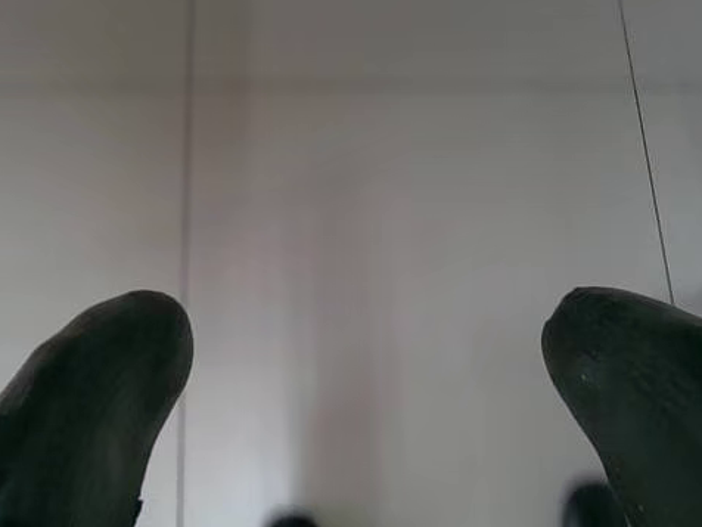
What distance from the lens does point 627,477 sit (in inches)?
3.19

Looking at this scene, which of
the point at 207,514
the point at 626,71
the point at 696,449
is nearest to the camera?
the point at 696,449

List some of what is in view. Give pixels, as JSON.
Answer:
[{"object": "pale tiled floor", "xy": [407, 202]}]

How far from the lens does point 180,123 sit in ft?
2.491

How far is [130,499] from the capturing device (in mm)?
77

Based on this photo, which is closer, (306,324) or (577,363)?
(577,363)

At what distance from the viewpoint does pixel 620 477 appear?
8.3cm

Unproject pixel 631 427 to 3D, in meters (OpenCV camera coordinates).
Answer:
(0.037, 0.022, 0.080)

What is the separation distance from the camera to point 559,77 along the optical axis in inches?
34.32

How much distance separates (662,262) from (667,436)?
777 mm

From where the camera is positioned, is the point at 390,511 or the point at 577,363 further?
the point at 390,511

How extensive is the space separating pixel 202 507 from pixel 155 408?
0.576m

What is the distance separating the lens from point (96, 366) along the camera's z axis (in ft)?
0.239

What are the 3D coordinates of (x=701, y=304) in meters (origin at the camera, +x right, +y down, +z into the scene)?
(0.423, 0.050, 0.743)

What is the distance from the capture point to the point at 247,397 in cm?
63.6

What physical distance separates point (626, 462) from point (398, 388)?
58.4 centimetres

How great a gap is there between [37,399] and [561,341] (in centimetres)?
7.7

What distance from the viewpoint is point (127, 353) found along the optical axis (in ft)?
0.260
